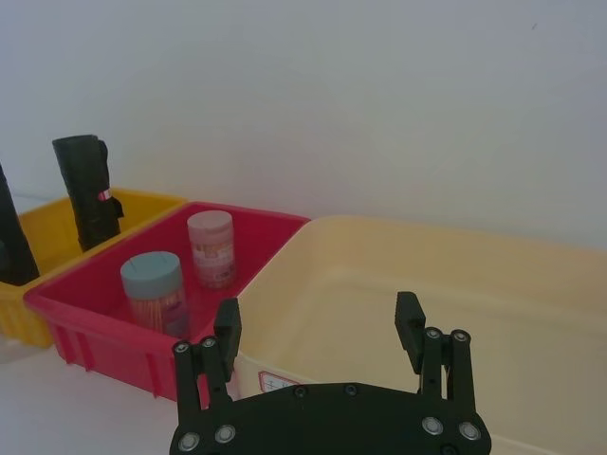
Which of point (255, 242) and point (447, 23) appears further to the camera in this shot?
point (255, 242)

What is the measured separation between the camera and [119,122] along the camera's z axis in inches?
21.94

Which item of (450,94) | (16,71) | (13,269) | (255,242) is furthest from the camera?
(16,71)

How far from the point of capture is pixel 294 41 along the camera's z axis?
431 millimetres

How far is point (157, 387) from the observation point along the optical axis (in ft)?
0.955

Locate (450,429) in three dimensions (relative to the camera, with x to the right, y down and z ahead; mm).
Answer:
(40, 56, 101)

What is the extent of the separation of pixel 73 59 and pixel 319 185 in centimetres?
40.8

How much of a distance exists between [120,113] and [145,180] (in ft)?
0.344

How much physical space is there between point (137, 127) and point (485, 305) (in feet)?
1.715

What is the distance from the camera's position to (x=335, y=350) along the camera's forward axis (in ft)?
1.150

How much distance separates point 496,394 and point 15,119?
796 mm

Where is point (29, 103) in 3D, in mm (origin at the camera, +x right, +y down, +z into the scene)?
(-450, -203, 603)

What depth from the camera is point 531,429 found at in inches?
11.00

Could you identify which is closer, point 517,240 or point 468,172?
point 517,240

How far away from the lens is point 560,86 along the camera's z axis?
1.164ft

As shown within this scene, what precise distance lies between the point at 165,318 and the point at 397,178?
0.305 meters

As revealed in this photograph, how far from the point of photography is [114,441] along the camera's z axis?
270 millimetres

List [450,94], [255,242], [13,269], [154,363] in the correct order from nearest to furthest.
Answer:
[154,363] → [13,269] → [450,94] → [255,242]

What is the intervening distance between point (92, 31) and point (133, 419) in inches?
19.87

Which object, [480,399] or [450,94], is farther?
[450,94]

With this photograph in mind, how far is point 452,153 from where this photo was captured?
42.3cm

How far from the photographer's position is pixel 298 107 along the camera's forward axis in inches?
18.19

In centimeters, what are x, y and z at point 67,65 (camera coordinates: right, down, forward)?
(-35.2, -24.0, 54.8)
